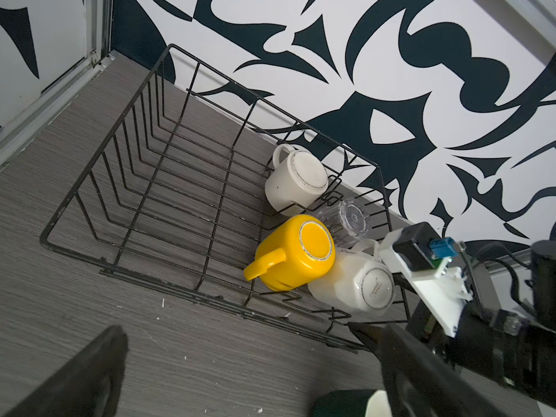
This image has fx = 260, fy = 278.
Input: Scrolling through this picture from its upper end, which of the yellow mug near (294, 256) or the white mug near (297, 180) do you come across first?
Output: the white mug
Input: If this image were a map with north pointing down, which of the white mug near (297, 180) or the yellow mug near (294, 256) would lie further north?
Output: the yellow mug
